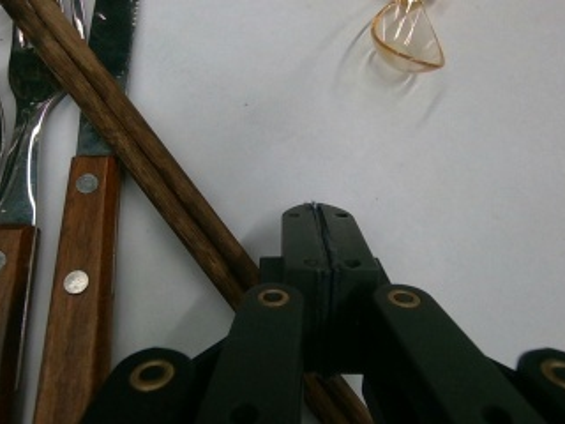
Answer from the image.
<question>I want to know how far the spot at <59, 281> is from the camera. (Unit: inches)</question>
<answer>3.7 inches</answer>
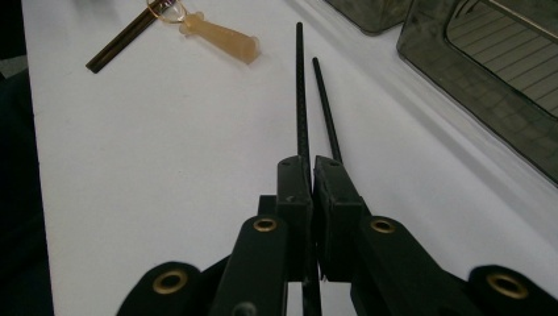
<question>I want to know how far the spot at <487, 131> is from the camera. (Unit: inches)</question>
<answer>6.9 inches</answer>
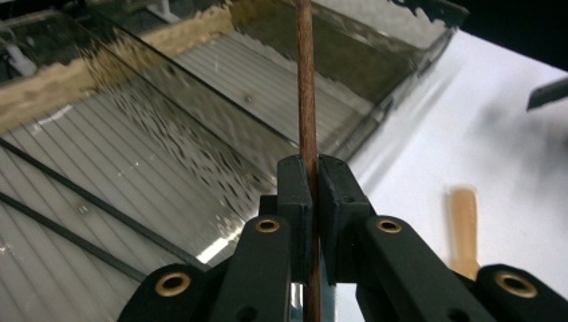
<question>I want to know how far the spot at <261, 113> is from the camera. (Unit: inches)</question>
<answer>11.8 inches</answer>
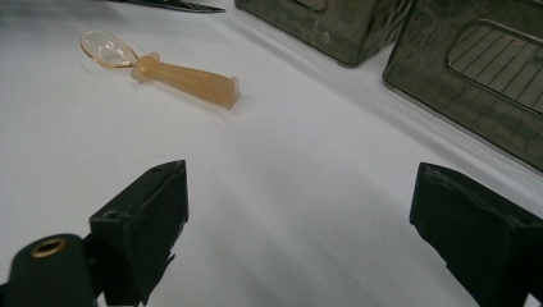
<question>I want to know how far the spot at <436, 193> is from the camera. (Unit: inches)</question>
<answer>3.2 inches</answer>
